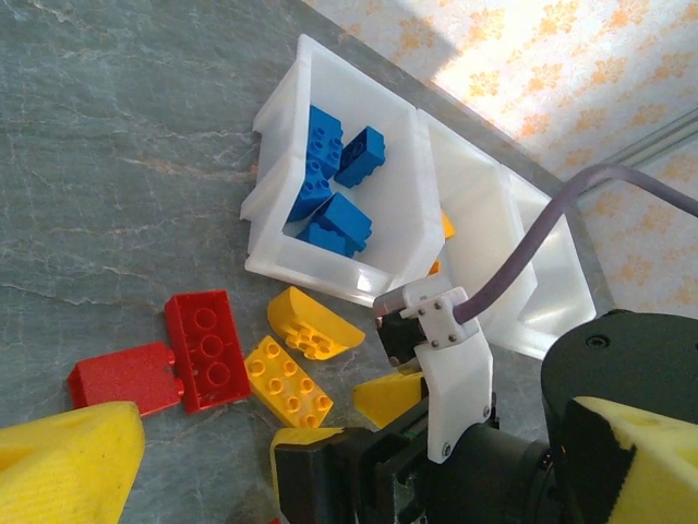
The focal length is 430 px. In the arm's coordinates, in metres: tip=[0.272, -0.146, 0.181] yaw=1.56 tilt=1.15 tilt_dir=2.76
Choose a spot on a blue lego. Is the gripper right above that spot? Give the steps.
Blue lego: at (364, 153)
Going straight down, the gripper lands at: (132, 481)
Error right in the image ≈ 0.112 m
Error up in the image ≈ 0.253 m
Image right, in the arm's axes = (cos(yaw), sin(yaw)) = (cos(1.56), sin(1.56)) = (0.011, 1.000)
Image up, in the arm's axes = (-sin(yaw), cos(yaw)) = (-1.000, 0.011)
Move = error right · image right + error up · image up = 0.112 · (0.011, 1.000) + 0.253 · (-1.000, 0.011) = (-0.252, 0.115) m
Goal = tip + move = (0.272, -0.146) + (-0.252, 0.115) = (0.020, -0.031) m
Length of the move = √((-0.252)² + 0.115²) = 0.277 m
Lined up (within 0.02 m)? 0.277 ≥ 0.02, so no
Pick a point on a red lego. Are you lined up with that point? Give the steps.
Red lego: at (209, 362)
Going straight down, the gripper lands at: (132, 481)
Error right in the image ≈ 0.021 m
Error up in the image ≈ 0.059 m
Image right, in the arm's axes = (cos(yaw), sin(yaw)) = (cos(1.56), sin(1.56)) = (0.011, 1.000)
Image up, in the arm's axes = (-sin(yaw), cos(yaw)) = (-1.000, 0.011)
Move = error right · image right + error up · image up = 0.021 · (0.011, 1.000) + 0.059 · (-1.000, 0.011) = (-0.059, 0.022) m
Goal = tip + move = (0.272, -0.146) + (-0.059, 0.022) = (0.213, -0.124) m
Length of the move = √((-0.059)² + 0.022²) = 0.063 m
Lined up (within 0.02 m)? 0.063 ≥ 0.02, so no
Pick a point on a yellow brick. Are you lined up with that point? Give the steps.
Yellow brick: at (279, 382)
Going straight down, the gripper lands at: (132, 481)
Error right in the image ≈ 0.068 m
Error up in the image ≈ 0.058 m
Image right, in the arm's axes = (cos(yaw), sin(yaw)) = (cos(1.56), sin(1.56)) = (0.011, 1.000)
Image up, in the arm's axes = (-sin(yaw), cos(yaw)) = (-1.000, 0.011)
Move = error right · image right + error up · image up = 0.068 · (0.011, 1.000) + 0.058 · (-1.000, 0.011) = (-0.057, 0.069) m
Goal = tip + move = (0.272, -0.146) + (-0.057, 0.069) = (0.215, -0.077) m
Length of the move = √((-0.057)² + 0.069²) = 0.089 m
Lined up (within 0.02 m)? 0.089 ≥ 0.02, so no
